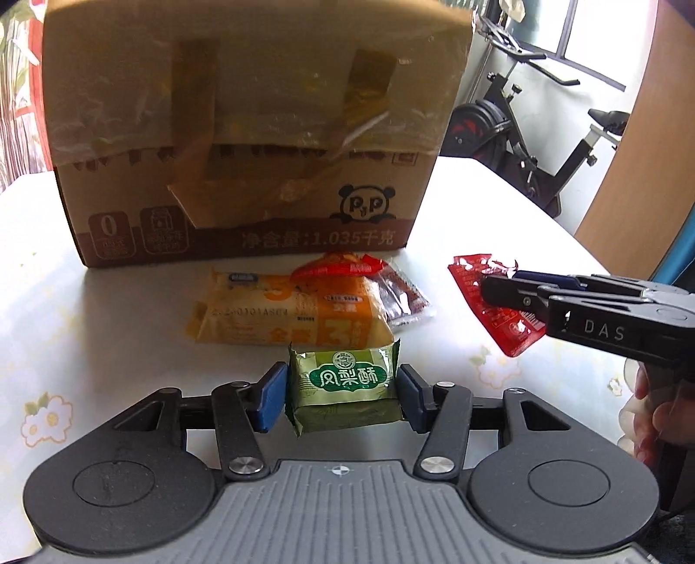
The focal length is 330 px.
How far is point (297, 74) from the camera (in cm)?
16.1
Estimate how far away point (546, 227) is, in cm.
42.8
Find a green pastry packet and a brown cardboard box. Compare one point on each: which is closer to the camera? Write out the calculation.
Green pastry packet: pixel (336, 390), depth ~ 12.8 cm
Brown cardboard box: pixel (276, 126), depth ~ 18.0 cm
Depths: 12.8 < 18.0
Closer to the camera: green pastry packet
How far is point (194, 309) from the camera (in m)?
0.20
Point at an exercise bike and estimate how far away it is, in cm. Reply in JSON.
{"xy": [483, 132], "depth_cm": 137.4}
